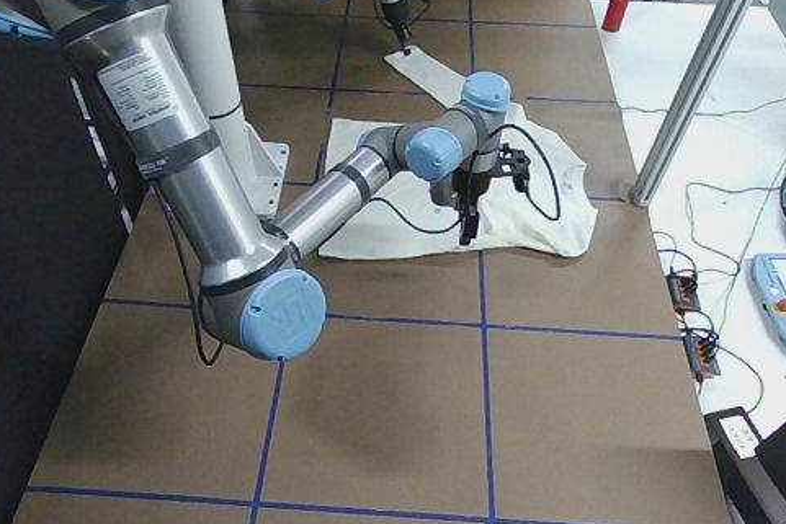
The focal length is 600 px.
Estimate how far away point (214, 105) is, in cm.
125.6
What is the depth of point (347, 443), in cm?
108.3
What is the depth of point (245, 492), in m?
1.035
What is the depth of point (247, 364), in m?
1.183
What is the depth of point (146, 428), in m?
1.102
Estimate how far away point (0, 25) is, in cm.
64.0
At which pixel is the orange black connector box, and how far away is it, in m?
(682, 288), 1.381 m
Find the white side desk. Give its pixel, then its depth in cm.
(714, 193), 161.9 cm
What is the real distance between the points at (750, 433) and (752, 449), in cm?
6.4
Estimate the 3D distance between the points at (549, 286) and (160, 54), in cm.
93.3
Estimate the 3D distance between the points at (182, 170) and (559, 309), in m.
0.867
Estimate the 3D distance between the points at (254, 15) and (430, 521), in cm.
170.8
